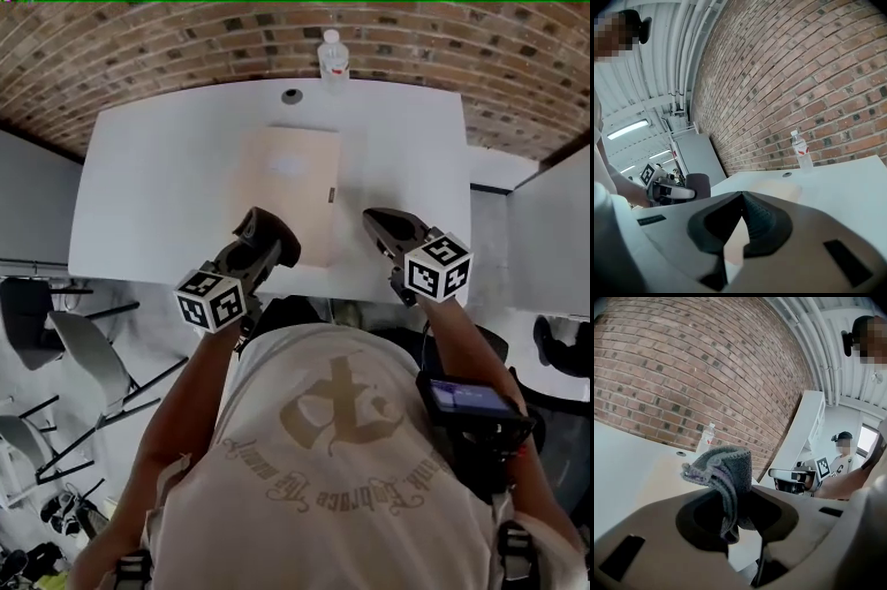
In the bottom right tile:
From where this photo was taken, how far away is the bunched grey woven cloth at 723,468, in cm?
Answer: 7.3 centimeters.
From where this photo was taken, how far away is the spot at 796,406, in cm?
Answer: 108.4 centimeters.
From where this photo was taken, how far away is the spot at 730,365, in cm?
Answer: 46.4 centimeters.
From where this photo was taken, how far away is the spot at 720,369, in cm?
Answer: 44.7 centimeters.
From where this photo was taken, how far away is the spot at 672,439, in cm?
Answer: 45.6 centimeters.
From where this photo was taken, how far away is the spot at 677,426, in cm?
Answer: 44.9 centimeters.
